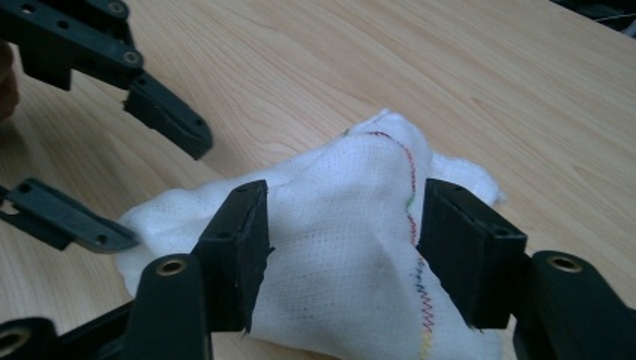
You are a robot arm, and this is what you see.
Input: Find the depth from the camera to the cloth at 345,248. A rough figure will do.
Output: Approximately 0.10 meters.
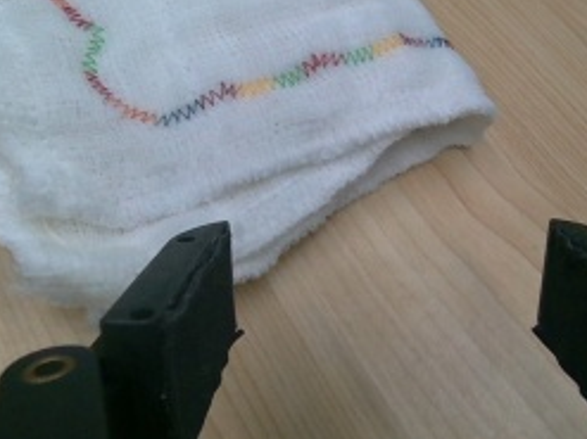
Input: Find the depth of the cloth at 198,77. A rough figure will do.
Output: Approximately 0.14 meters.
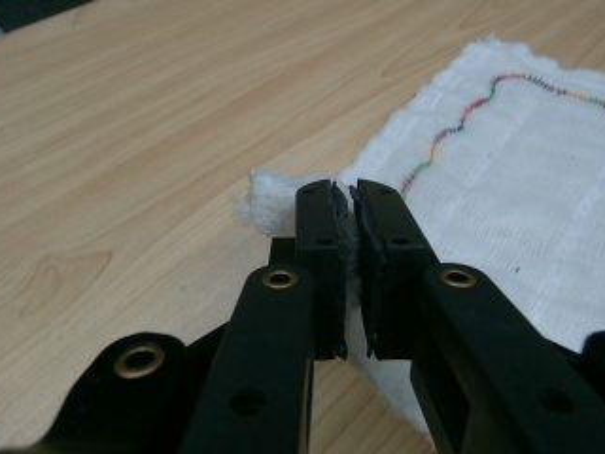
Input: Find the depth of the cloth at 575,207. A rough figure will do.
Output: Approximately 0.18 meters.
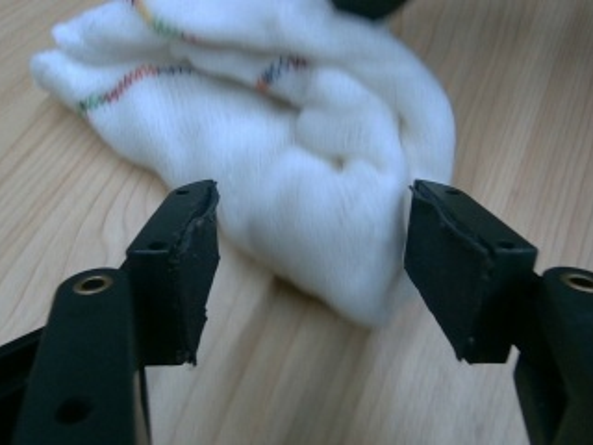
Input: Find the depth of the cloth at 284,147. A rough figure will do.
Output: Approximately 0.13 meters.
